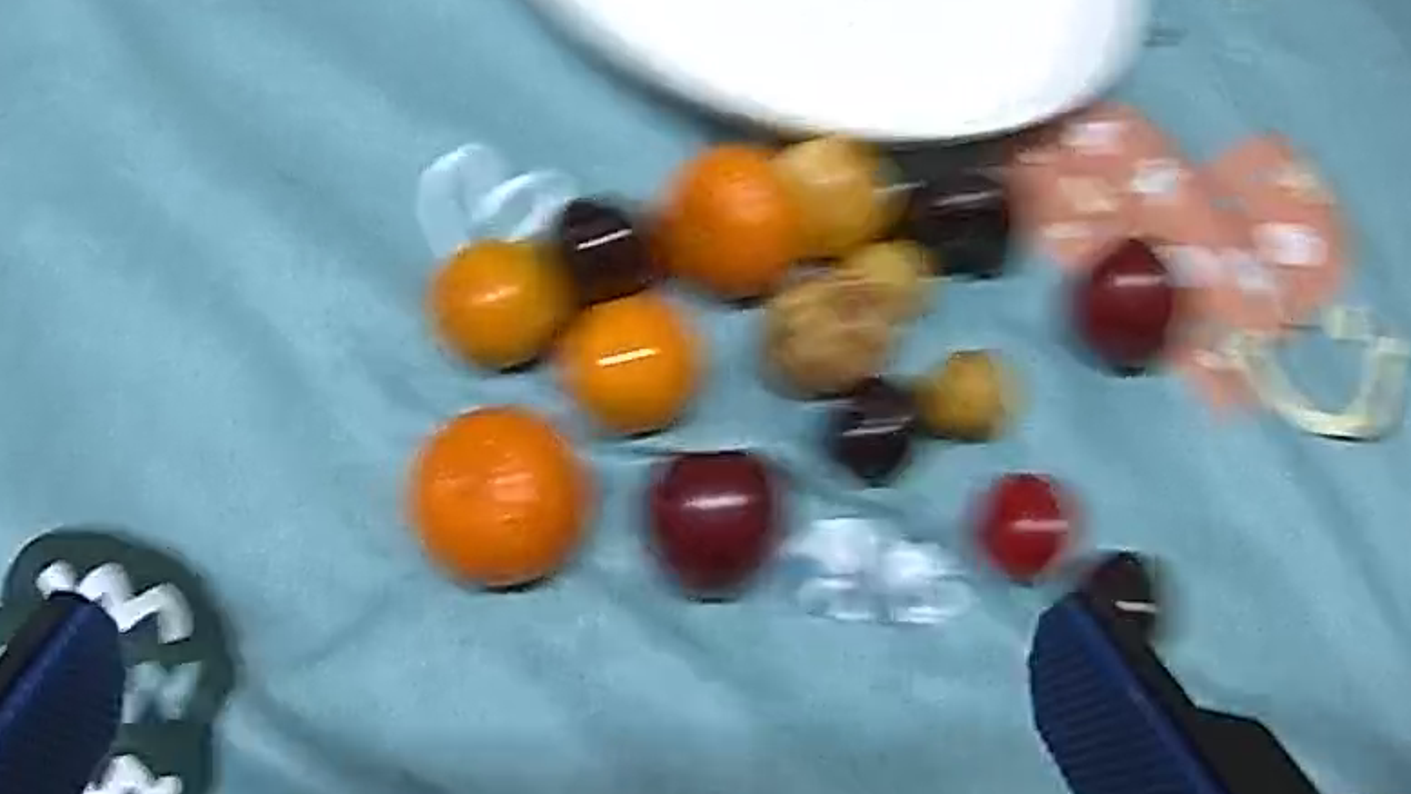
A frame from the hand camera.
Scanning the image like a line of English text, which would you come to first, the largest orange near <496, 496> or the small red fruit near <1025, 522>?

the largest orange

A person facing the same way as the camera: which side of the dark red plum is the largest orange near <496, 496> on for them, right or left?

left

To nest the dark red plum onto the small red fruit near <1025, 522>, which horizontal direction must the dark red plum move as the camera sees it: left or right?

right

